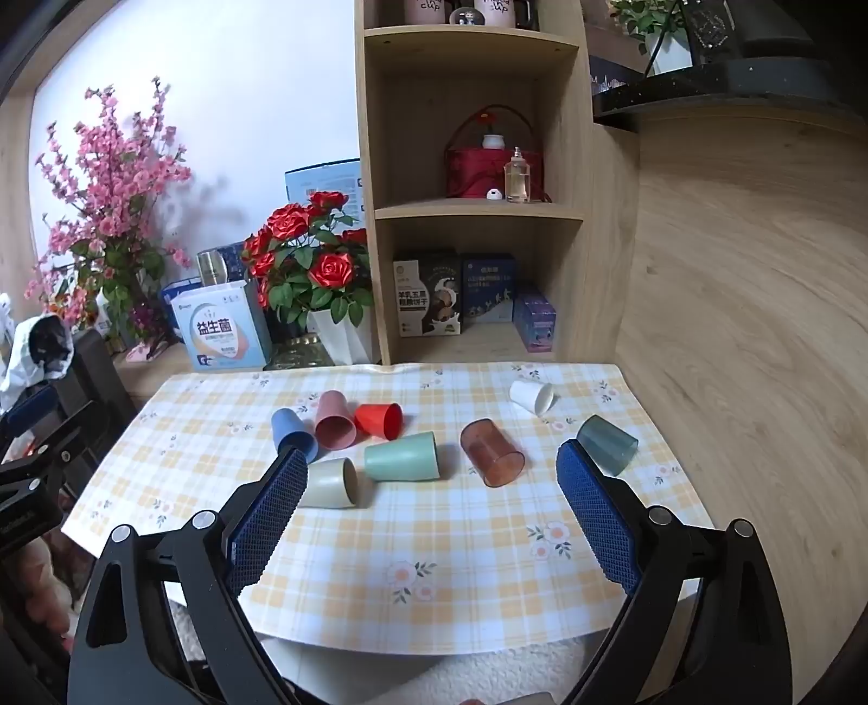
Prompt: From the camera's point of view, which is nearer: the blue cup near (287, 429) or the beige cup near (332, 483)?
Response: That would be the beige cup.

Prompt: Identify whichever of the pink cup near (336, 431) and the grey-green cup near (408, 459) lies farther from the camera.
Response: The pink cup sits farther back.

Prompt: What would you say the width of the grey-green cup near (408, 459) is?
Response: 6.3 centimetres, roughly.

